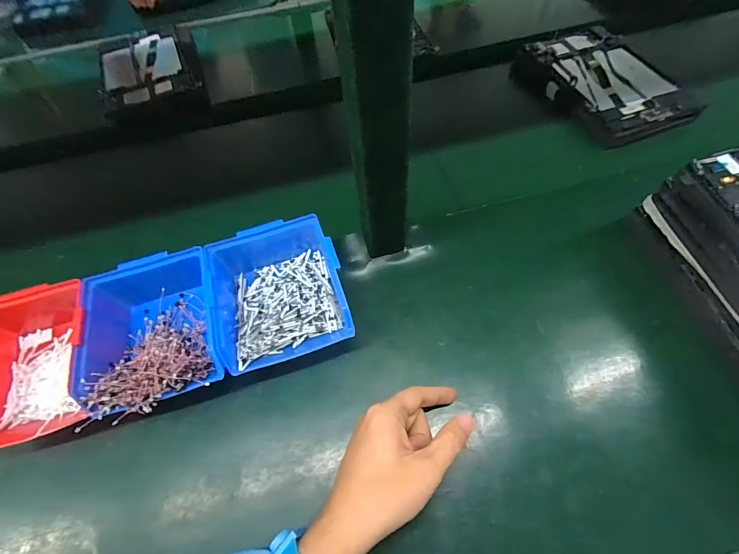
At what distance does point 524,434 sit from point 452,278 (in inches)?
6.77

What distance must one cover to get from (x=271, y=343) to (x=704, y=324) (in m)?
0.422

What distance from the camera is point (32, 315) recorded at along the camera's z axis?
1.322ft

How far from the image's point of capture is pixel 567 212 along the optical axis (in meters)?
0.440

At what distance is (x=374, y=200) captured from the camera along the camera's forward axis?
33.5cm

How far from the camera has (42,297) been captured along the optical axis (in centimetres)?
41.2

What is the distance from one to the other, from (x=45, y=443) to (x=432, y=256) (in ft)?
1.449

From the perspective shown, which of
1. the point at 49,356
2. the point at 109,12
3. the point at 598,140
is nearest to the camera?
the point at 49,356

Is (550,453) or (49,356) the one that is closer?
(550,453)

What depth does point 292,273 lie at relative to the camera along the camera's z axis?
0.413 meters

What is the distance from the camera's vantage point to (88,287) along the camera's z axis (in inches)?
13.77

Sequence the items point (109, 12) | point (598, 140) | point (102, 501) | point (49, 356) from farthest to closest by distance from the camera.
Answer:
1. point (109, 12)
2. point (598, 140)
3. point (49, 356)
4. point (102, 501)

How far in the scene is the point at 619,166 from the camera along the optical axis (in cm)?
46.7

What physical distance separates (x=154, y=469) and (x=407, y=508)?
0.246 meters

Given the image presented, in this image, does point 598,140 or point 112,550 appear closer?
point 112,550

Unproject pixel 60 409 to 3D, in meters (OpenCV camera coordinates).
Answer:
(-0.290, 0.124, 0.342)

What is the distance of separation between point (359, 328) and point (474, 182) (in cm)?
25.6

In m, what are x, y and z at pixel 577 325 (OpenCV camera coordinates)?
(0.220, 0.051, 0.384)

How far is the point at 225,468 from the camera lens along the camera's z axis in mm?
334

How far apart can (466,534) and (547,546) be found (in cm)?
6.2

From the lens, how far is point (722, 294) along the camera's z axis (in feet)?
1.114

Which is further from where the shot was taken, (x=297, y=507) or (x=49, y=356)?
(x=49, y=356)

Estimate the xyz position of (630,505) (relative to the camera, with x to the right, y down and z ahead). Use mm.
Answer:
(213, 187, 298)
